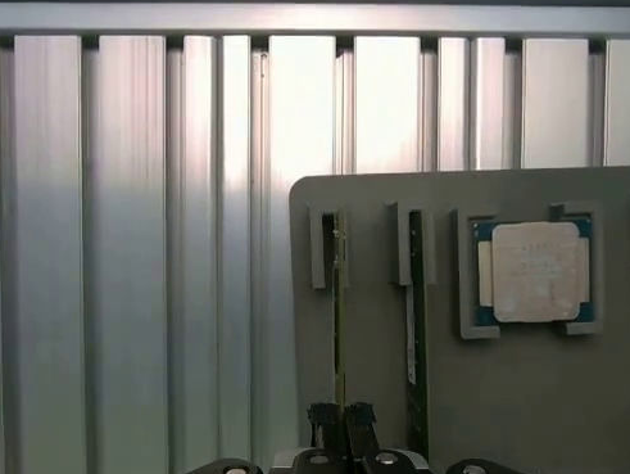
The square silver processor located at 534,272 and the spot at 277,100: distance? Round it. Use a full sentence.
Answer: The spot at 277,100 lies at a distance from the square silver processor located at 534,272 of about 14 cm.
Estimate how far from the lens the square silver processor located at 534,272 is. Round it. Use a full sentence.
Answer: The square silver processor located at 534,272 lies at roughly 22 cm from the camera.
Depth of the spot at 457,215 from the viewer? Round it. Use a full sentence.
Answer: The camera is separated from the spot at 457,215 by 22 cm.
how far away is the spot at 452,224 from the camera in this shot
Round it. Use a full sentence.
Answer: From where the picture was taken, the spot at 452,224 is about 22 cm away.
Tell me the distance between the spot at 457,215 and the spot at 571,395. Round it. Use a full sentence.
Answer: distance from the spot at 457,215 to the spot at 571,395 is roughly 10 cm
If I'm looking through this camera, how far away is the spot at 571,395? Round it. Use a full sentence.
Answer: The spot at 571,395 has a depth from the camera of 23 cm.
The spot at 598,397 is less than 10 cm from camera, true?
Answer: No.
